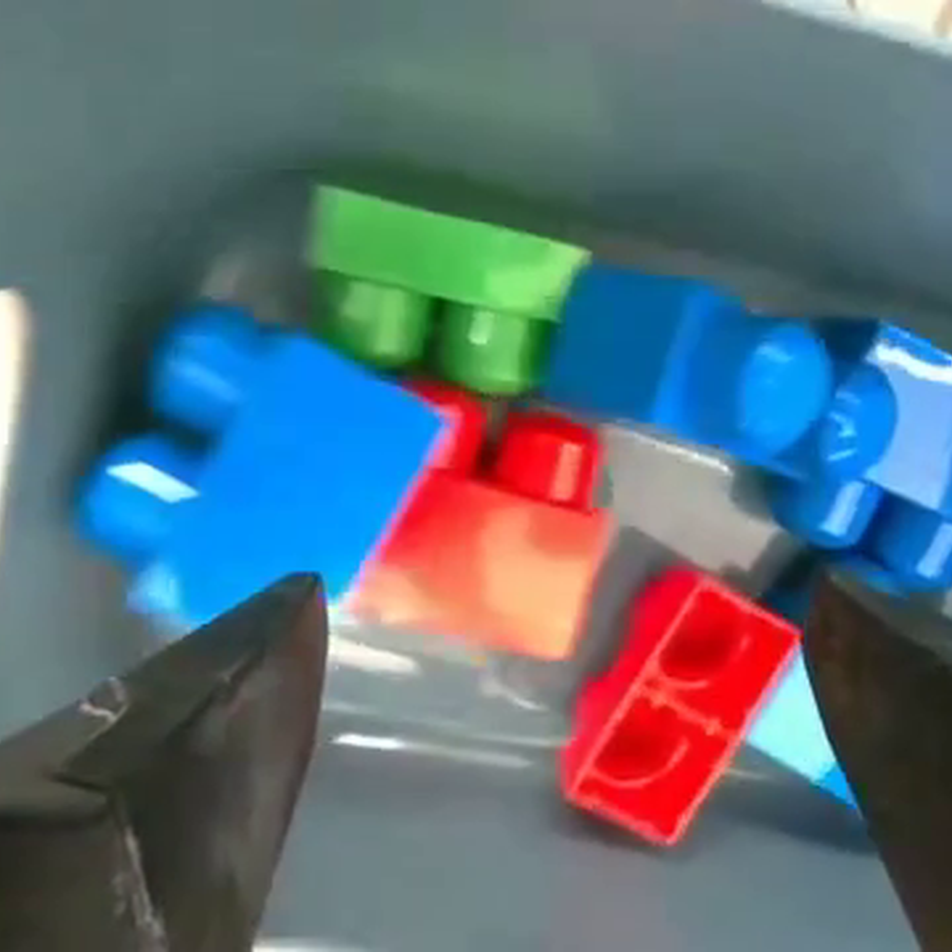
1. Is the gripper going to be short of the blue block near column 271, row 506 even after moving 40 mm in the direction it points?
Yep.
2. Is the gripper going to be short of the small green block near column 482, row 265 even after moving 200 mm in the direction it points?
Nope.
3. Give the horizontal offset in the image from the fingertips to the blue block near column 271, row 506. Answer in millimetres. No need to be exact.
Left: 57 mm.
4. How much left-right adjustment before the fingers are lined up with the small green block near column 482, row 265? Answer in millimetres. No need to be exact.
Left: 16 mm.
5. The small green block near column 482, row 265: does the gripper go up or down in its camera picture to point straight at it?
Up.
